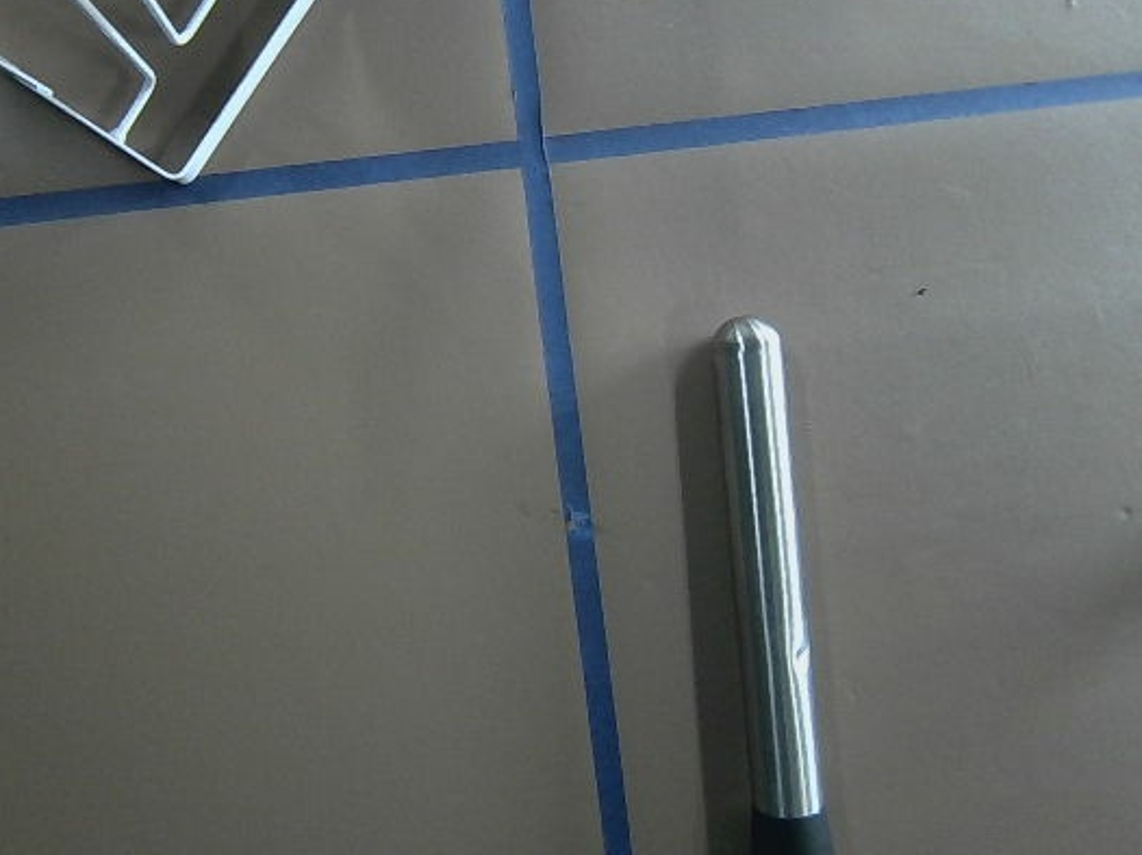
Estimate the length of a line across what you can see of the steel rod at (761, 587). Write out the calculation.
Real size ≈ 2.1 cm
Opposite edges: (738, 590), (801, 584)
Size in the image = √((801 − 738)² + (590 − 584)²) = 63 px
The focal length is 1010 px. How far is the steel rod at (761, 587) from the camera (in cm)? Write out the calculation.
Distance = focal length × real size / size in the image = 1010 × 2.1 / 63 = 33.7 cm
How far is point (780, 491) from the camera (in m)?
0.348
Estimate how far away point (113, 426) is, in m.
0.348
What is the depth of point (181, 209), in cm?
34.9
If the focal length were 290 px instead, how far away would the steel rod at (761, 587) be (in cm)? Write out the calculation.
Distance = focal length × real size / size in the image = 290 × 2.1 / 63 = 9.7 cm
